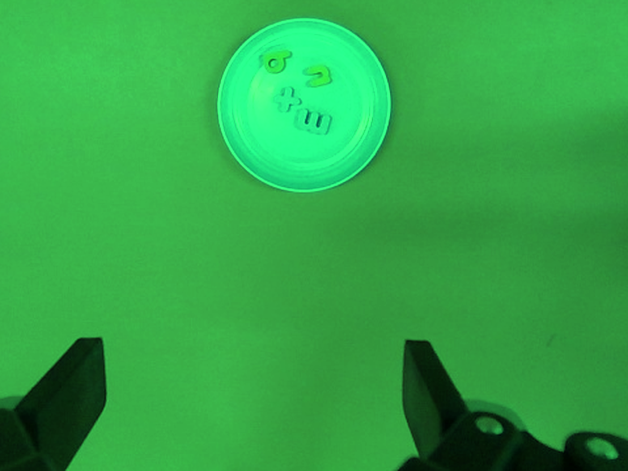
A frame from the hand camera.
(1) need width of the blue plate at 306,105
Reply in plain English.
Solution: Measured across, the blue plate at 306,105 comes to 20.3 cm.
